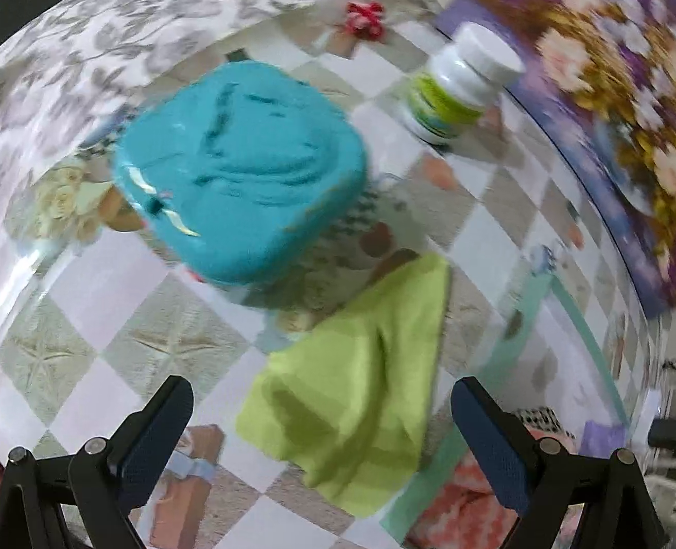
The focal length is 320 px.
> Depth check: which is nearer the camera, the surface at (473,158) or the white bottle at (461,81)?
a. the white bottle at (461,81)
b. the surface at (473,158)
a
> If you measured straight from the teal box at (238,167) to the teal-rimmed tray at (517,338) with a ruler, what would you get?
a. 380 mm
b. 207 mm
c. 112 mm
d. 700 mm
b
> depth of the surface at (94,417)
a. 352 mm
b. 210 mm
c. 125 mm
c
> Tell me if the lime-green cloth at (362,384) is beyond 400 mm from the camera.
a. No
b. Yes
a
> What depth does the camera see the teal box at (238,167) at?
a. 92 mm
b. 152 mm
a
> Of the teal-rimmed tray at (517,338) and the surface at (143,352), which one is farther from the camera?
a. the surface at (143,352)
b. the teal-rimmed tray at (517,338)
b
> Judging from the image, how far is the white bottle at (461,81) from the lime-green cloth at (362,384)?
a. 113 mm
b. 366 mm
c. 203 mm
c
